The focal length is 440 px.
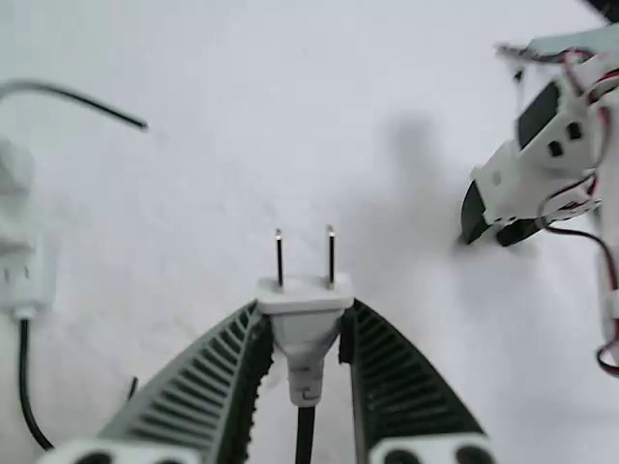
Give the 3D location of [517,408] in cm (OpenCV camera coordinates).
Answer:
(14.7, 12.5, 31.0)

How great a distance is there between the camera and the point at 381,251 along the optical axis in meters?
0.34

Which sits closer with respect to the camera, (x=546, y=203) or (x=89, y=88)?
(x=546, y=203)

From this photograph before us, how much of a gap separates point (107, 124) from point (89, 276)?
0.12 m

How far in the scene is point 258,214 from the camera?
13.18 inches

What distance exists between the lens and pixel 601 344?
334 millimetres

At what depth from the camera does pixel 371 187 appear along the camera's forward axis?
13.94 inches

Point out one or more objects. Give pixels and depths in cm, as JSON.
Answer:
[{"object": "white two-prong plug", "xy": [302, 298], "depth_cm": 11.8}]

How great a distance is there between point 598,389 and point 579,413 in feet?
0.08

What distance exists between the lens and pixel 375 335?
0.11 metres

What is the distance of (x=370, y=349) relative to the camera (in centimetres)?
10.5

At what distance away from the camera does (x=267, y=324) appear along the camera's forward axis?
0.12 metres

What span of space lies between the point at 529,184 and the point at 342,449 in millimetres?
204

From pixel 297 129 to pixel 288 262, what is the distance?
0.375ft

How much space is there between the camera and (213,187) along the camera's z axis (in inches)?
13.27

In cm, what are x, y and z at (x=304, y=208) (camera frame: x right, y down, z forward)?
(-0.5, -1.8, 34.1)

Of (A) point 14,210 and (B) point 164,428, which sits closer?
(B) point 164,428

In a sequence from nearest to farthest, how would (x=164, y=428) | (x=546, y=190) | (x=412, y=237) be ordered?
(x=164, y=428) → (x=546, y=190) → (x=412, y=237)
